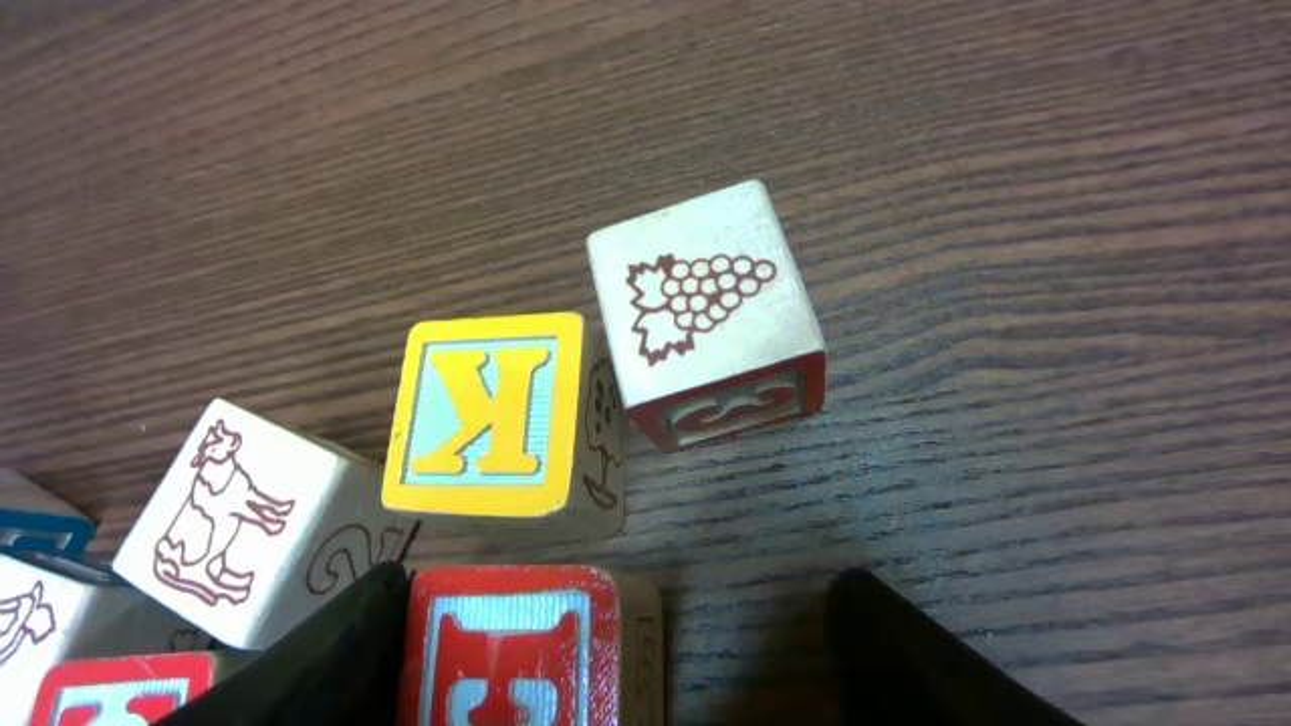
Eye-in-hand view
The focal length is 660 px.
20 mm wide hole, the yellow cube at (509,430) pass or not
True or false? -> False.
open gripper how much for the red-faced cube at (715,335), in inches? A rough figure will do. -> 1 in.
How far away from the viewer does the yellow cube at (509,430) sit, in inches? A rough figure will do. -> 4 in.
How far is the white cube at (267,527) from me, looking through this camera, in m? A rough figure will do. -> 0.10 m.
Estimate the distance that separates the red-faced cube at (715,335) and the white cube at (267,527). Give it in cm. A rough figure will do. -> 7 cm.
